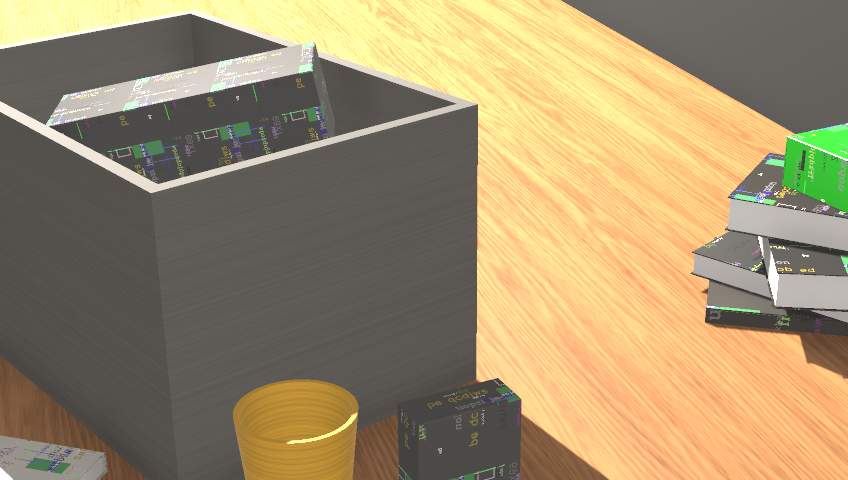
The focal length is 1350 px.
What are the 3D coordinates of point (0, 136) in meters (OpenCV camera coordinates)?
(-0.300, -0.073, 0.953)

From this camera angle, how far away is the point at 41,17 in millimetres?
2112

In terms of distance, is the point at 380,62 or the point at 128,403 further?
the point at 380,62

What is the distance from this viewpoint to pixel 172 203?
2.643ft

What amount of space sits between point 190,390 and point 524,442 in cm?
24.3

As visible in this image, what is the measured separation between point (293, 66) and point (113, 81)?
10.77 inches

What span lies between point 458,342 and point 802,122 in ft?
2.306

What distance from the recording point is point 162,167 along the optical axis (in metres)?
0.970

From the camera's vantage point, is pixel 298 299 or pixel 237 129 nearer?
pixel 298 299

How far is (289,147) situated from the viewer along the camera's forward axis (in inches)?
38.10

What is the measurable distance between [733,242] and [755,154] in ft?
1.115

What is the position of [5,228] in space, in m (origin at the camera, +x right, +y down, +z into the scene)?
(-0.309, -0.008, 0.994)

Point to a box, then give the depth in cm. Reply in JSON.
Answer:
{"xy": [203, 114], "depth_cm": 95.4}

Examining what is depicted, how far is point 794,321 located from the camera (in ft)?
3.603

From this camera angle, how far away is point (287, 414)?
0.823m

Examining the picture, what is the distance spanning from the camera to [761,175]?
1163mm

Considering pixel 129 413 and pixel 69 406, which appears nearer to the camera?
pixel 129 413

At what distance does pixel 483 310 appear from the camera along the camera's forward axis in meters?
1.143
